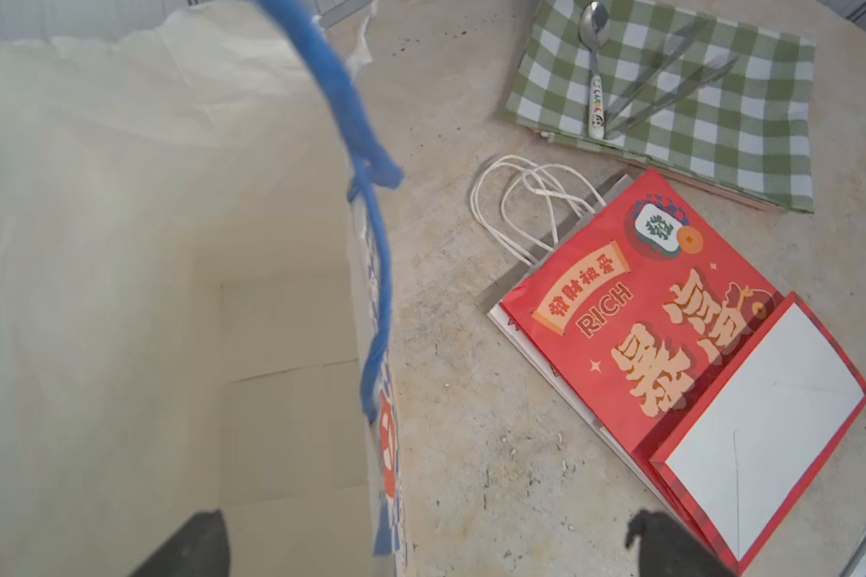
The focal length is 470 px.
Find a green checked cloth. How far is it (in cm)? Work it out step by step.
Pixel: (730, 137)
Endpoints: (527, 45), (807, 126)
Span in pixels = sqrt((807 - 527)^2 + (126 - 45)^2) = 291 px
True span ≈ 30.5 cm
Distance from the camera = focal length * true span / span in pixels = 470 * 30.5 / 291 = 49.3 cm
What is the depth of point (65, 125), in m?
0.22
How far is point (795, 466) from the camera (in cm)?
38.3
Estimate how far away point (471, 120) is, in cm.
50.9
